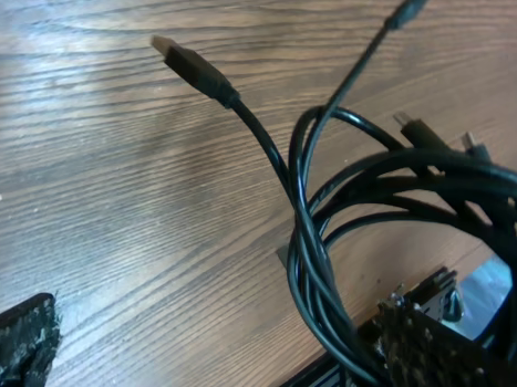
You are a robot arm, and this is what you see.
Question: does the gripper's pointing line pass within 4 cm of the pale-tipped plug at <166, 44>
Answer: no

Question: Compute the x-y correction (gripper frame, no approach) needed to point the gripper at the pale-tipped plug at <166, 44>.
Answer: 4 cm left; 5 cm up

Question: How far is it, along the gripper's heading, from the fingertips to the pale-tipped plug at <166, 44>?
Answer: around 17 cm

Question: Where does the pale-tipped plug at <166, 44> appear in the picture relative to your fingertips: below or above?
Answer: above

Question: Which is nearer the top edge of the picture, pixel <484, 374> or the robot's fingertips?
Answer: the robot's fingertips

